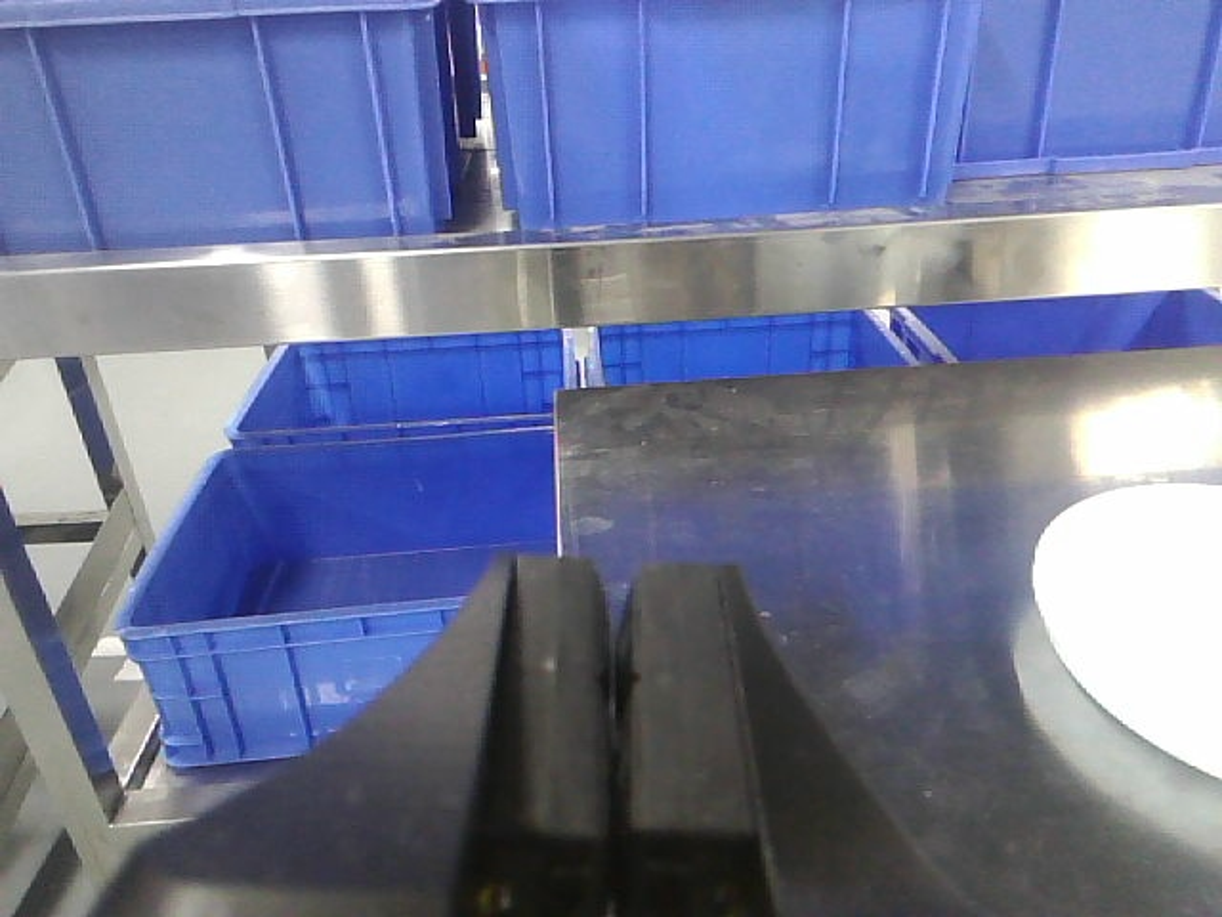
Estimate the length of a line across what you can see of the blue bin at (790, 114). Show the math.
Actual span: about 31.5 cm
Opposite edges: (495, 114), (961, 114)
Span in the image = 961 - 495 = 466 px
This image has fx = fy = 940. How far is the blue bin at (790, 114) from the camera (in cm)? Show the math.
Depth = focal length * actual span / span in the image = 940 * 31.5 / 466 = 63.5 cm
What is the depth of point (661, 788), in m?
0.077
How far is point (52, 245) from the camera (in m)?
0.636
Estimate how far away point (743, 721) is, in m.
0.084
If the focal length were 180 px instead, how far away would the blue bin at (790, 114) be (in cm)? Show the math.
Depth = focal length * actual span / span in the image = 180 * 31.5 / 466 = 12.2 cm
